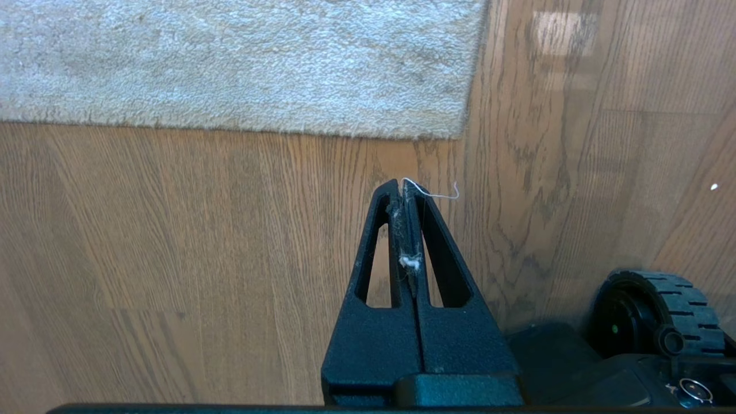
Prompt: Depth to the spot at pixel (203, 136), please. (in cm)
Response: 43.8 cm.

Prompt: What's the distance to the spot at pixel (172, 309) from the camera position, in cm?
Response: 56.4 cm.

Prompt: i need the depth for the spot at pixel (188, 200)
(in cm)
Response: 47.9 cm.

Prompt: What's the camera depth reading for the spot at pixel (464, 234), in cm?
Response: 48.6 cm.

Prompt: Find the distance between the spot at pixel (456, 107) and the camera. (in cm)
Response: 39.9 cm.

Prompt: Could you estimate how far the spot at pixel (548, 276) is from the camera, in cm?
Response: 50.9 cm.

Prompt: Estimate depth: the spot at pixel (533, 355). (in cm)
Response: 45.5 cm.

